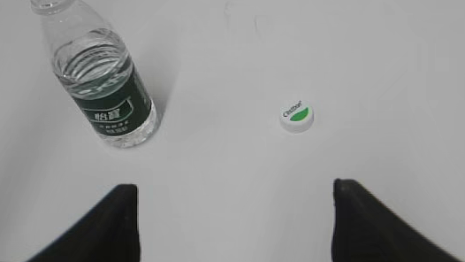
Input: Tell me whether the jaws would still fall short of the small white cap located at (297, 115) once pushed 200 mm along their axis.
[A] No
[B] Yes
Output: [B] Yes
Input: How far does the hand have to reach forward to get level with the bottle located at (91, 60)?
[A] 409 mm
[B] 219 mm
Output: [B] 219 mm
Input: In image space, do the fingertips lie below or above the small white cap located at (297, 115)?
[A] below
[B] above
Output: [A] below
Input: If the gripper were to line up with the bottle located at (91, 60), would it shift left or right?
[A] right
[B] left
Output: [B] left
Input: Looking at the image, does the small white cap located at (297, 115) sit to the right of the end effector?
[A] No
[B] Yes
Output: [B] Yes
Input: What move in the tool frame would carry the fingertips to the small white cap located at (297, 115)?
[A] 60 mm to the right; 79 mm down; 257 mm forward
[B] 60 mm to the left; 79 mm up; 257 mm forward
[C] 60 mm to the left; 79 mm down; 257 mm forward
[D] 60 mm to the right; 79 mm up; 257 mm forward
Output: [A] 60 mm to the right; 79 mm down; 257 mm forward
